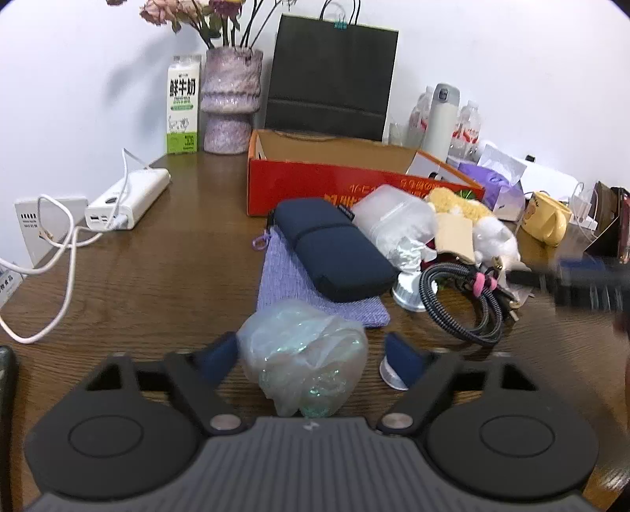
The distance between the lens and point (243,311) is 0.21 m.
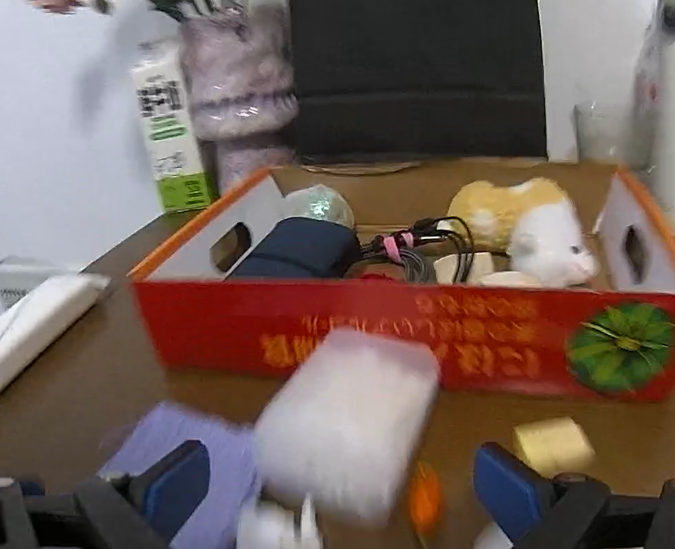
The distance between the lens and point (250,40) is 0.50 m.
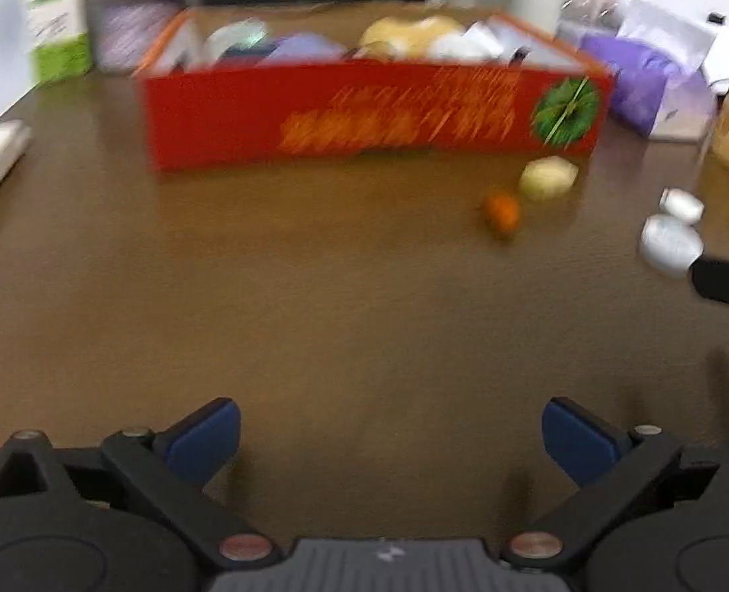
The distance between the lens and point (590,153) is 0.35 m.
